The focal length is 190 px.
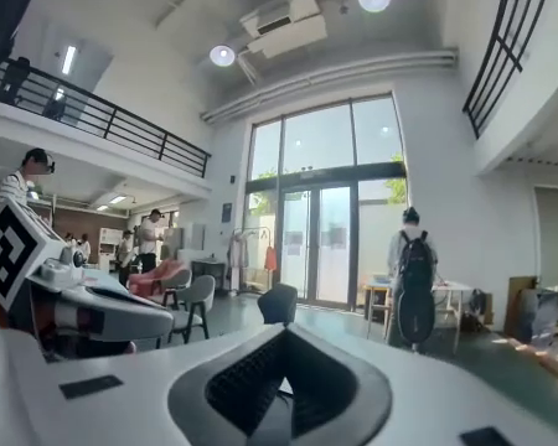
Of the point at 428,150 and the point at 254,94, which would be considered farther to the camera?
the point at 254,94

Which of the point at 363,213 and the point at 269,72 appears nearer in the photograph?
the point at 363,213

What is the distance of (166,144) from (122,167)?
4.487 feet

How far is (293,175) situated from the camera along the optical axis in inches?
163.35

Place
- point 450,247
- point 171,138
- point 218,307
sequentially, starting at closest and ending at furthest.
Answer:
point 450,247, point 218,307, point 171,138

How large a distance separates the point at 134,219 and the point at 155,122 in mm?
3396

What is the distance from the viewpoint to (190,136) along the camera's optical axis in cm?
447.1

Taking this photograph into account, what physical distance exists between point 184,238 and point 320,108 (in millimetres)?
4844

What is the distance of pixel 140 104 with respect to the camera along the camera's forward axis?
3.223 m

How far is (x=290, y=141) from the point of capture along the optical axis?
4.404m

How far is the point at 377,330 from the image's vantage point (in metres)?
2.375

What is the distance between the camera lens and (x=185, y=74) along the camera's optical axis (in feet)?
13.003

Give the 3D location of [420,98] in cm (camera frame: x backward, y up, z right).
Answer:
(-276.8, 253.7, 279.6)

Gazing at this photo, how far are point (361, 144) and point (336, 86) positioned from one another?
156.7 cm

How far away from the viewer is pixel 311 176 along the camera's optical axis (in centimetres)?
394.3

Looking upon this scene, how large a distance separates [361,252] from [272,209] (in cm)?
215.6

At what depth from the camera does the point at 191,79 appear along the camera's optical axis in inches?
163.49

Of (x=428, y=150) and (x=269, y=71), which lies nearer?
(x=428, y=150)

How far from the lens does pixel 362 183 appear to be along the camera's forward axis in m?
3.496

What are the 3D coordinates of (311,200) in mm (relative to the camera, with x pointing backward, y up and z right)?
(-3920, 492, 698)

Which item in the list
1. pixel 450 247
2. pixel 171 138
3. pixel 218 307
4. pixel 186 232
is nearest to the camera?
pixel 450 247

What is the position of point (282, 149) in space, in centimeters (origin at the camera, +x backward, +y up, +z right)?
(-443.4, 181.8, 6.6)

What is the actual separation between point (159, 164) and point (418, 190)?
504.2 centimetres
